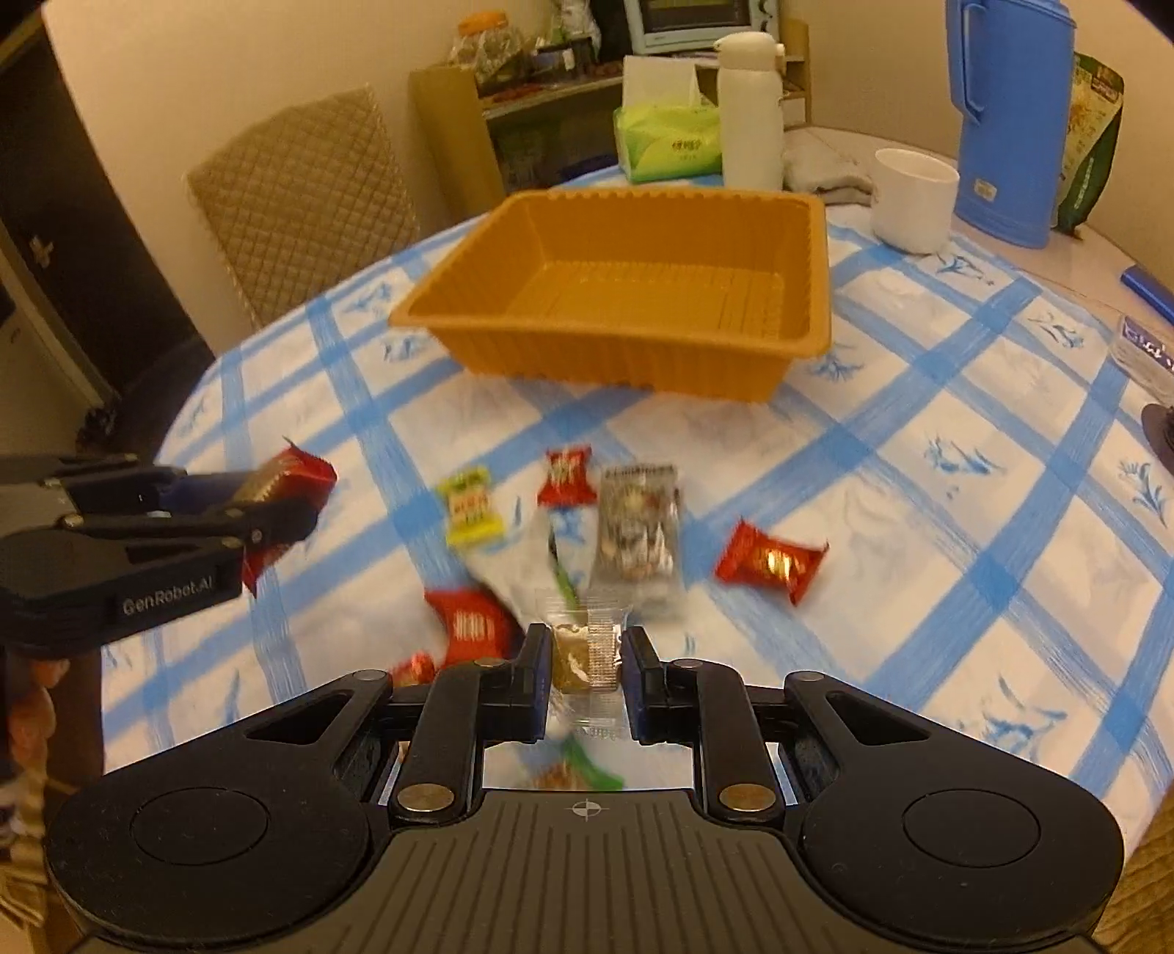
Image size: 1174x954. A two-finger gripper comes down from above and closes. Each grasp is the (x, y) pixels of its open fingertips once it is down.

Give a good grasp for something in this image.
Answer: [[433, 525], [512, 495]]

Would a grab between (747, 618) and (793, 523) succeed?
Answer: Yes

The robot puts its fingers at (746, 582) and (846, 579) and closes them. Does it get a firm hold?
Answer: No

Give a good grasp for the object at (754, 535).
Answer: [[751, 608], [787, 530]]

